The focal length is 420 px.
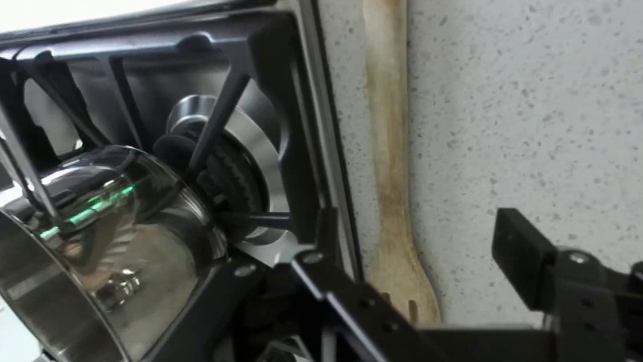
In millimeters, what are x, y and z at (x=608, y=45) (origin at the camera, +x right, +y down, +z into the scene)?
(123, -58, 177)

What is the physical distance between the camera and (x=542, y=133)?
20.8 centimetres

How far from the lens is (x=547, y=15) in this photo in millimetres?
184

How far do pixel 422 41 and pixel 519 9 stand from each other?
4.8cm

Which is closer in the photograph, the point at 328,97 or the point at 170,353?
the point at 170,353

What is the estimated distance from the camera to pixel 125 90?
31.4cm

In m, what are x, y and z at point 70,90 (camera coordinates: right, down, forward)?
(-0.222, -0.080, 0.383)

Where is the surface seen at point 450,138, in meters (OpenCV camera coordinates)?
(0.073, -0.024, 0.237)

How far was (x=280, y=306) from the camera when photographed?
0.114 meters

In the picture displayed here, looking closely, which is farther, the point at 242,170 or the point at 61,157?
the point at 61,157

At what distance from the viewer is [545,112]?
20.3cm

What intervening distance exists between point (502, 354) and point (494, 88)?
158 mm

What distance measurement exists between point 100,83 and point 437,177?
29.7cm

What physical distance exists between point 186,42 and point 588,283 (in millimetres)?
239

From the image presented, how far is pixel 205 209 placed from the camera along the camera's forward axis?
319mm

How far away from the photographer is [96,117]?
40.4 centimetres

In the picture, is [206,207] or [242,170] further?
[242,170]

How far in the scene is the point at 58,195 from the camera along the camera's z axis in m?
0.260

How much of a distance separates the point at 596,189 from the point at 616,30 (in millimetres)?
76

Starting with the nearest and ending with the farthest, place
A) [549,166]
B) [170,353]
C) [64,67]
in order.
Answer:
[170,353]
[549,166]
[64,67]

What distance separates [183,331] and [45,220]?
0.193m

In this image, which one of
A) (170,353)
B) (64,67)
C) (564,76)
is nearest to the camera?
(170,353)

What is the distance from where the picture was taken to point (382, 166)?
263 millimetres
